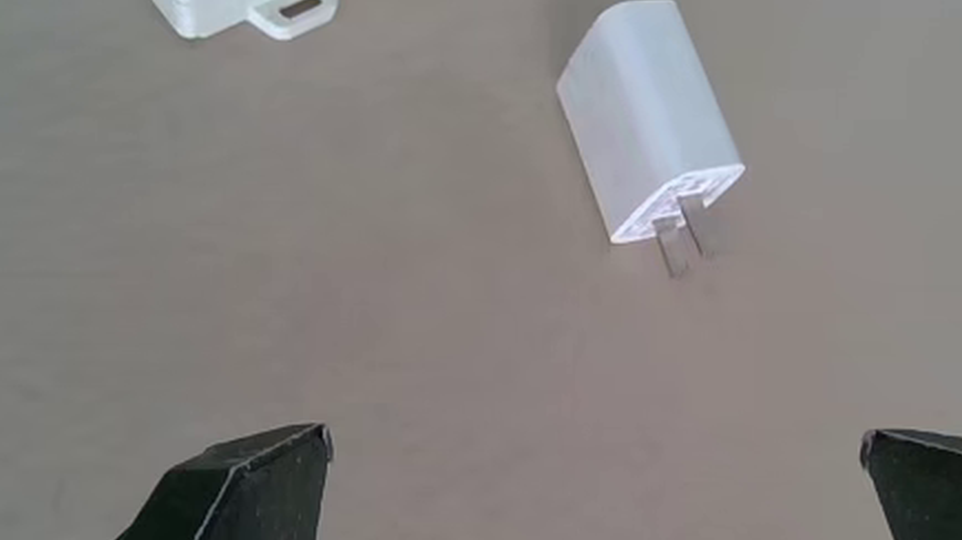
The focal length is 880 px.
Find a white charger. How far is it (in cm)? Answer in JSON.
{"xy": [655, 144], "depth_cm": 21.2}
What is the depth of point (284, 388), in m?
0.200
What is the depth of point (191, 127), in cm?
20.9
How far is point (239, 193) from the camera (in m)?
0.209
